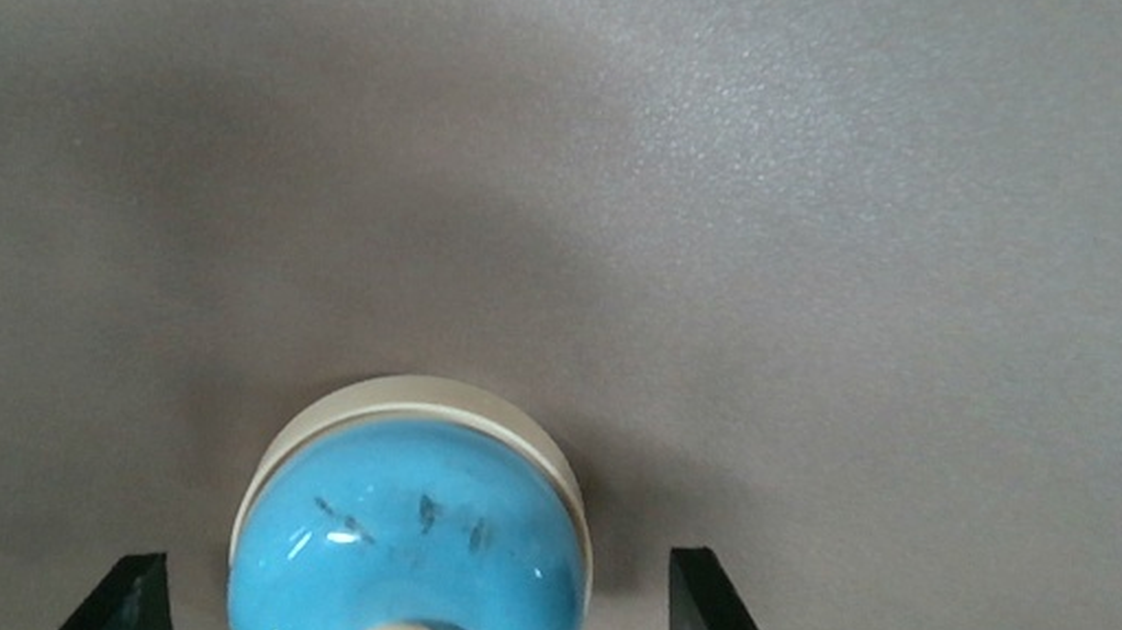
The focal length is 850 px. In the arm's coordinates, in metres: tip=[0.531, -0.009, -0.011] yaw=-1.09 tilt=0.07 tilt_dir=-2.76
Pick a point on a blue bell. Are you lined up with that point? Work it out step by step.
Blue bell: pixel (409, 606)
Spot straight below the gripper: (418, 567)
Error right in the picture ≈ 0.001 m
Error up in the picture ≈ 0.017 m (measured parallel to the ground, though from here the point appears below the landing spot)
Picture right, in the arm's axes = (cos(yaw), sin(yaw)) = (cos(-1.09), sin(-1.09)) = (0.462, -0.887)
Picture up, in the arm's axes = (-sin(yaw), cos(yaw)) = (0.887, 0.462)
Move = error right × picture right + error up × picture up = 0.001 × (0.462, -0.887) + 0.017 × (0.887, 0.462) = (0.016, 0.007) m
New position = tip + move = (0.531, -0.009) + (0.016, 0.007) = (0.547, -0.002) m
Distance to move = √(0.016² + 0.007²) = 0.017 m
Lined up (within 0.02 m)? 0.017 < 0.02, so yes
